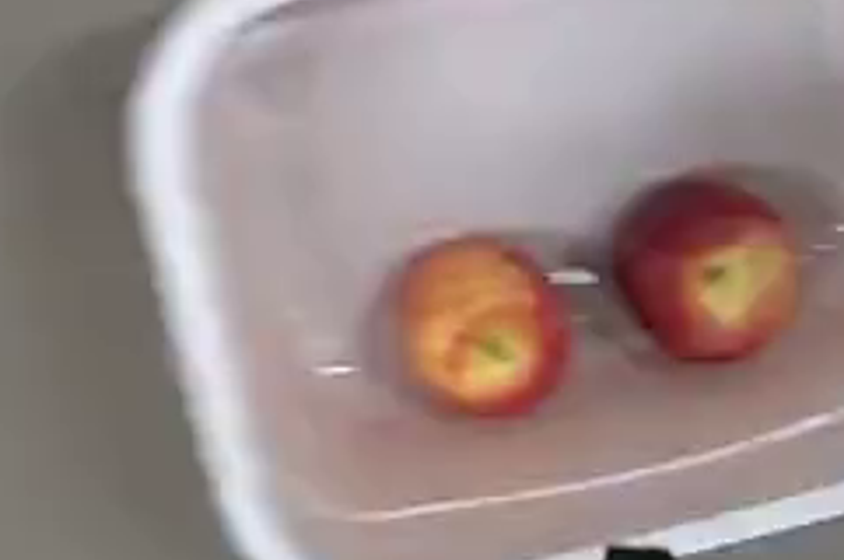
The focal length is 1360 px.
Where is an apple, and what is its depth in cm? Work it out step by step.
Location: (709, 260)
Opposite edges: (614, 267), (800, 267)
Span in the image = 800 - 614 = 186 px
Physical span ~ 7.3 cm
Depth = focal length * physical span / span in the image = 1360 * 7.3 / 186 = 53.4 cm
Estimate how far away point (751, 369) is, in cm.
57.6
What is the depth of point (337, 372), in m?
0.599
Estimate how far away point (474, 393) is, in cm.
54.3
